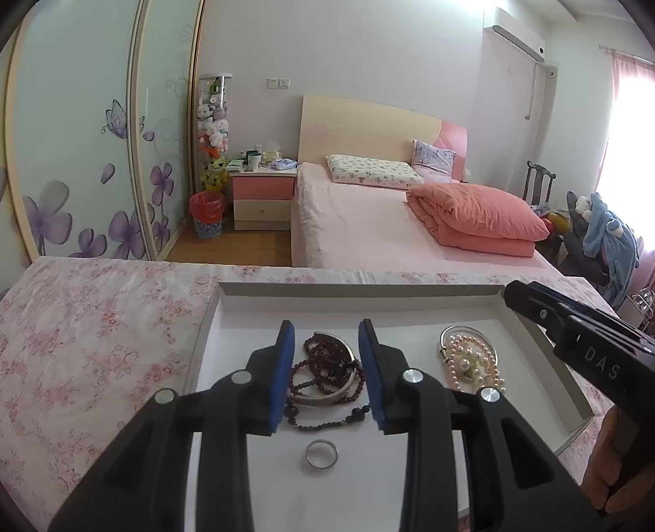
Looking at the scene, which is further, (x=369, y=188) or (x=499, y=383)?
(x=369, y=188)

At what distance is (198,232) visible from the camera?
5.573ft

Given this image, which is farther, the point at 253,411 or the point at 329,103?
the point at 329,103

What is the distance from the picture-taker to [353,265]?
90.0 centimetres

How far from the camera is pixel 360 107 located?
1.735 m

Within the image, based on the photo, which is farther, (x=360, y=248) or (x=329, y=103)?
(x=329, y=103)

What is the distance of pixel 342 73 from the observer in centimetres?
160.7

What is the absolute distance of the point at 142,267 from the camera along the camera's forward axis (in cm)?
27.0

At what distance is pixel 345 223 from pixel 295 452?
3.501 feet

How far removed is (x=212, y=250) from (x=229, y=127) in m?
0.980

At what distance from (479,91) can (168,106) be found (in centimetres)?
256.9

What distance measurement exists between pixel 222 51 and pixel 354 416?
2.260 meters

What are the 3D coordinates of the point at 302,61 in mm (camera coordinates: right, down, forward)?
(-190, -1539, 1517)

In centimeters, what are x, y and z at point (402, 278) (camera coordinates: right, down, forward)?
(9.5, 1.6, 32.0)

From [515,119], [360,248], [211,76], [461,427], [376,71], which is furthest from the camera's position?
[515,119]

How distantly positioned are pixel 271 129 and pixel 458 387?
206.6cm

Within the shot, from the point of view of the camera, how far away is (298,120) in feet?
5.886

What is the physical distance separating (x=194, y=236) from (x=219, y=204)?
317mm

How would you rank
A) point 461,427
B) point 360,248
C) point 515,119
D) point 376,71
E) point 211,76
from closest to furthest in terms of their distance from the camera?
point 461,427, point 360,248, point 211,76, point 376,71, point 515,119

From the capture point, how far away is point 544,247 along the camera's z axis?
1806mm

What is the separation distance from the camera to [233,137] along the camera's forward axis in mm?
1784

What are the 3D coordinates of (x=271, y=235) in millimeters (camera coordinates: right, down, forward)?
(-409, -224, 1863)

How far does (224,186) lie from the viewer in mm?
1792
